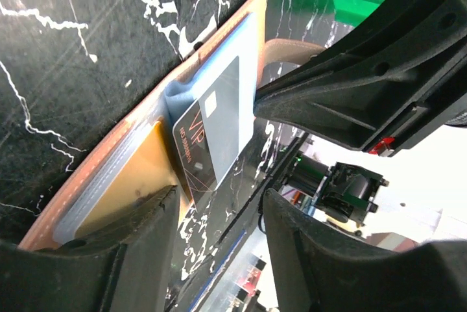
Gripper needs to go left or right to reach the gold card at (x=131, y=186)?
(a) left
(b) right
(a)
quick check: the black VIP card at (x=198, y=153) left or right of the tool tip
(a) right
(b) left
(b)
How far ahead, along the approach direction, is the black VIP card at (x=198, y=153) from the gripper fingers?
13 mm
